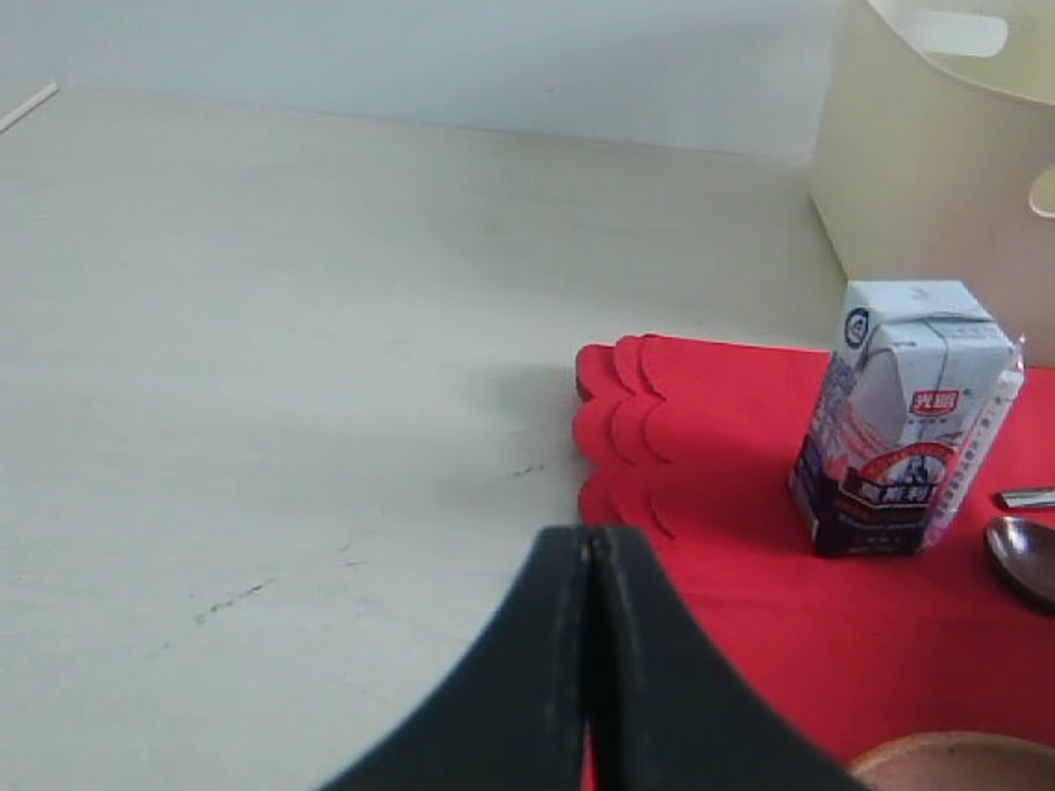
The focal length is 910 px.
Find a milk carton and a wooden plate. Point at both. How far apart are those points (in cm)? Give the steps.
Milk carton: pixel (922, 358), depth ≈ 29.1 cm
Wooden plate: pixel (972, 784), depth ≈ 27.6 cm
Offset across the image ≈ 12.8 cm
Depth offset = 29.1 - 27.6 = 1.5 cm
Straight-line distance = √(offset across the image² + depth offset²) = √(12.8² + 1.5²) = 12.9 cm
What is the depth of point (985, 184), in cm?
41.3
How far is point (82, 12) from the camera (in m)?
0.643
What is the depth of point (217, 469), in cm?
37.4
